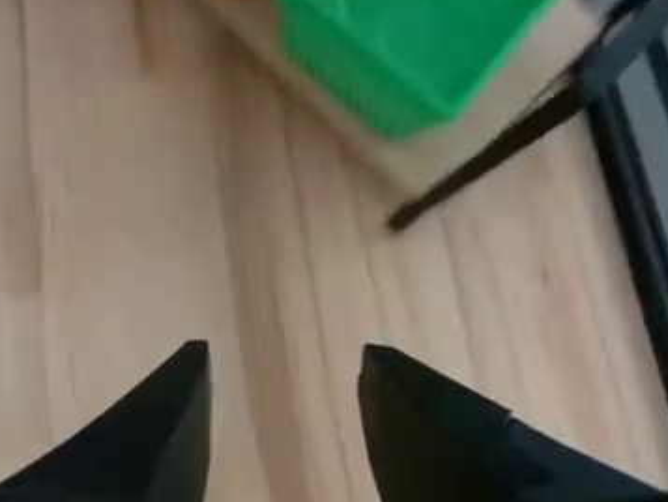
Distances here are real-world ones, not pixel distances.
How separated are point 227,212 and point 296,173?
5.4 centimetres

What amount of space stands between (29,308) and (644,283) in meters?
0.404

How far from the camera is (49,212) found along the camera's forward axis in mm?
343

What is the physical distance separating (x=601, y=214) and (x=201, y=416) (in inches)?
17.08

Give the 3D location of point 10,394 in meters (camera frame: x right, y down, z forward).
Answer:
(-0.179, 0.080, 0.311)

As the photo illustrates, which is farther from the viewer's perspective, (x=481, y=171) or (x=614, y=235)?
(x=614, y=235)

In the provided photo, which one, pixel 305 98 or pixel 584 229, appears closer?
pixel 305 98

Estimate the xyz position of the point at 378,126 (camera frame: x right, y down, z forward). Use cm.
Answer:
(2.4, -7.2, 36.3)

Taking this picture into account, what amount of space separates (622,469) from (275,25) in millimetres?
353

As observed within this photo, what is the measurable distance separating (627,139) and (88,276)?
378 millimetres

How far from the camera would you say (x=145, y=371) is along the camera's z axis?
1.106 ft

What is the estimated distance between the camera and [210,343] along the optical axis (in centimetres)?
35.3

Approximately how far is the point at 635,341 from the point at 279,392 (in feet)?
0.814

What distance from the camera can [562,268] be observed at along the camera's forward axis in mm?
441

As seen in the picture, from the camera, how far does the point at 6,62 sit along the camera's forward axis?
0.358m

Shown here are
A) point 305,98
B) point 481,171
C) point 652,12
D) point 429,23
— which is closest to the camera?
point 652,12

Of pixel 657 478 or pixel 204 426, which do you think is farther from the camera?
pixel 657 478

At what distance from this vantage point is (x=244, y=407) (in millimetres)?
349

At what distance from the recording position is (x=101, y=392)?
1.071 ft

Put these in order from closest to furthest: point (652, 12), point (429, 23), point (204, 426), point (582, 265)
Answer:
point (204, 426) < point (652, 12) < point (429, 23) < point (582, 265)

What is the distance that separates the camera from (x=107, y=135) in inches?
14.42

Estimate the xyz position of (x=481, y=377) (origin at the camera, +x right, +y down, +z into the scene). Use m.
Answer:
(0.091, 0.080, 0.402)

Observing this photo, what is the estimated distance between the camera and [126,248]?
0.352 metres
